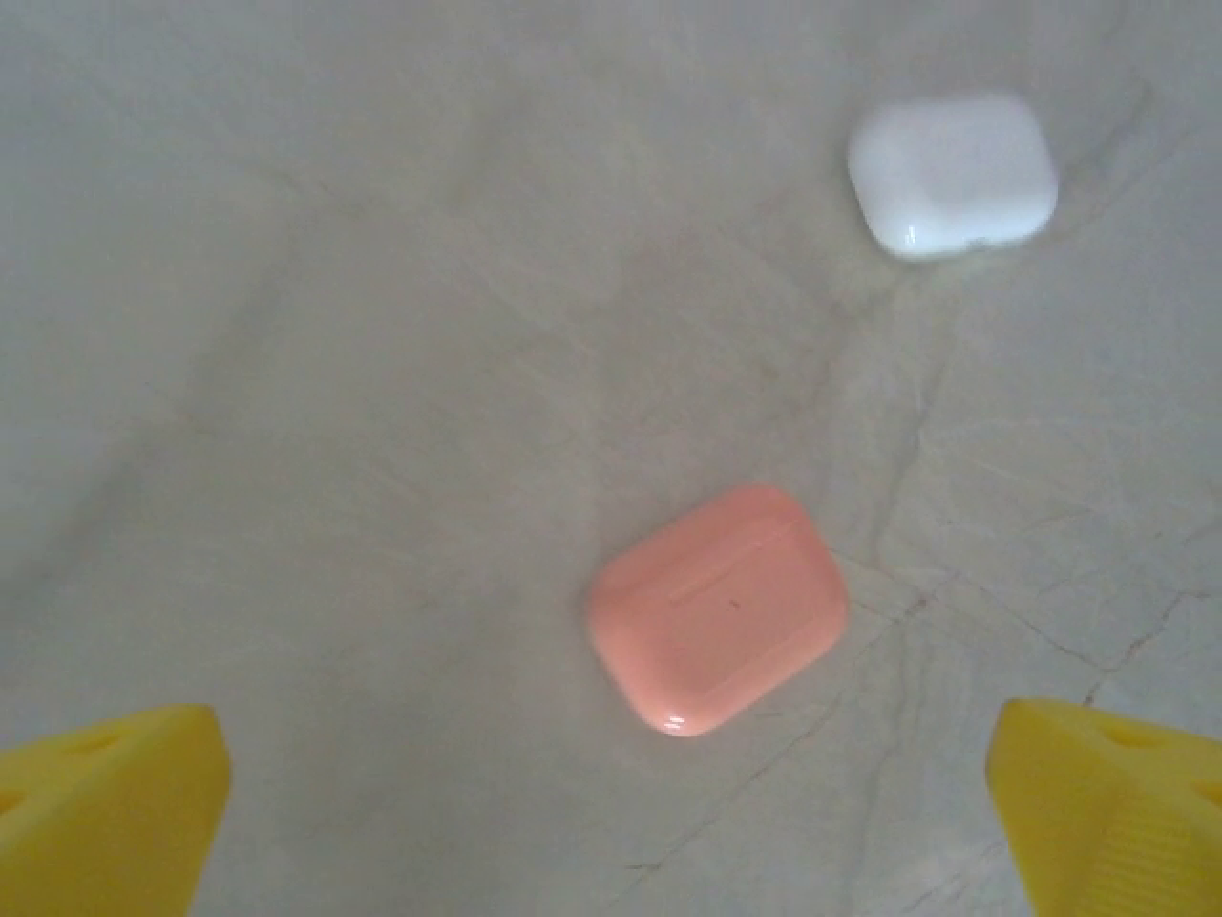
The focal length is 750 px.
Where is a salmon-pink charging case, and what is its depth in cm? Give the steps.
Pixel: (718, 606)
Edge pixels: (613, 677), (822, 543)
Apparent size = √((822 - 613)² + (677 - 543)²) = 248 px
Physical size ≈ 5.7 cm
Distance from the camera = focal length · physical size / apparent size = 750 · 5.7 / 248 = 17.2 cm
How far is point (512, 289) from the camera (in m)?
0.20
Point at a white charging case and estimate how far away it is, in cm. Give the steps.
Pixel: (955, 176)
Edge pixels: (855, 191), (1051, 157)
Apparent size = √((1051 - 855)² + (191 - 157)²) = 199 px
Physical size ≈ 5.7 cm
Distance from the camera = focal length · physical size / apparent size = 750 · 5.7 / 199 = 21.5 cm
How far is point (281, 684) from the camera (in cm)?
16.7
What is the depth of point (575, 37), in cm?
21.7
